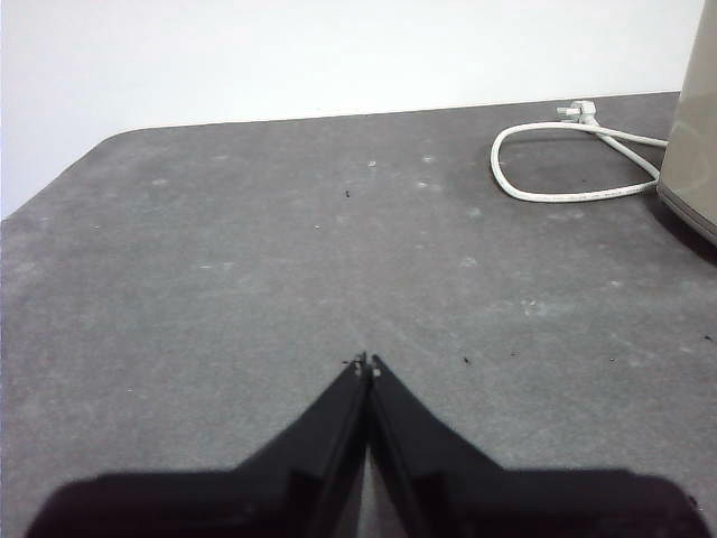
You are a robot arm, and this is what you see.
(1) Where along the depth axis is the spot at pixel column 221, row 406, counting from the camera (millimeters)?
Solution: Around 287 mm
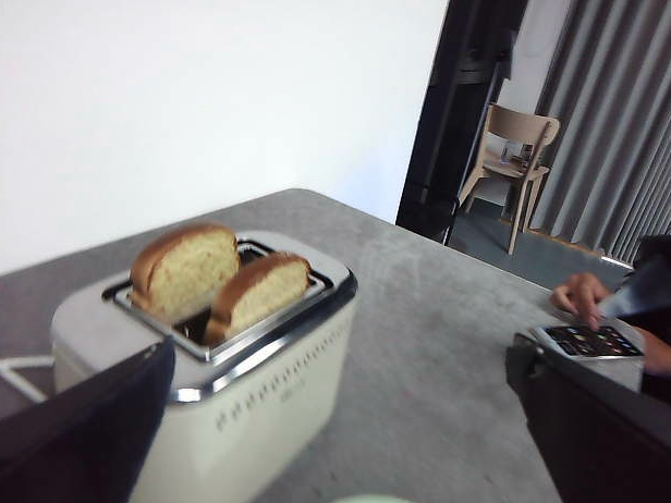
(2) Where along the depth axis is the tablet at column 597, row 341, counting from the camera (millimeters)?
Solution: Around 791 mm
